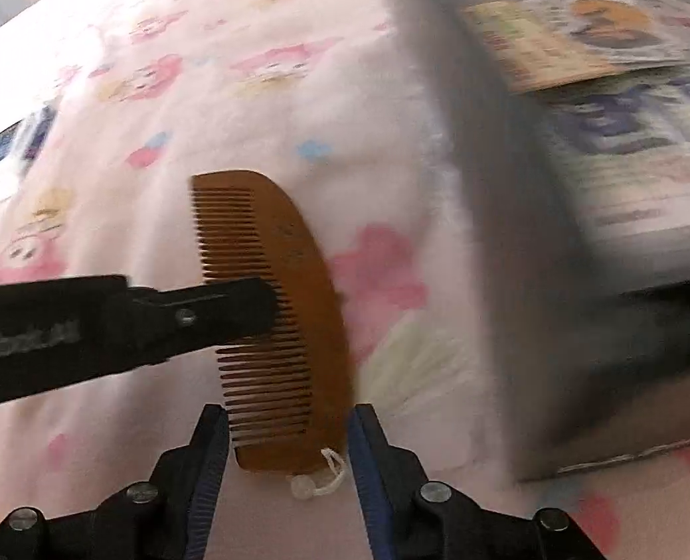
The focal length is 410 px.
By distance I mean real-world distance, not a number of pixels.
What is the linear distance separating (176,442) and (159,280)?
0.079 meters

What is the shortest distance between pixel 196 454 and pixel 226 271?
65 millimetres

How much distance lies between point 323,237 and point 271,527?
0.378 feet

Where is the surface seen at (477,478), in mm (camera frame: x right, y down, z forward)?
(42, 59, 110)

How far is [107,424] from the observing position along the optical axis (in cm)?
13.8

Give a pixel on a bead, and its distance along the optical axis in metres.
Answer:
(302, 486), 0.120 metres

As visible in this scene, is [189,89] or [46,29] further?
[46,29]

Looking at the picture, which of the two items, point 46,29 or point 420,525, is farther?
point 46,29

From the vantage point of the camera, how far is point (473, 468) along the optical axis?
0.368 feet

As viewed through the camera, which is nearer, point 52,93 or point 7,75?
point 52,93

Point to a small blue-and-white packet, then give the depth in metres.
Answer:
(16,146), 0.289 metres

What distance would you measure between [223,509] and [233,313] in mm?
68

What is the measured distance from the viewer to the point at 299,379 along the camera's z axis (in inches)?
5.12

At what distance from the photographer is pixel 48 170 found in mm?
262

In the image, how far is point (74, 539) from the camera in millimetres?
55

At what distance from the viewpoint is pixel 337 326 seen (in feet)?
0.481

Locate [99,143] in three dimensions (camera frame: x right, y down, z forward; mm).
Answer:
(-185, -111, 264)

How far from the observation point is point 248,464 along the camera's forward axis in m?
0.117

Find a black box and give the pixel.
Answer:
[545,319]

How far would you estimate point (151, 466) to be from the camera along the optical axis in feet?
0.418
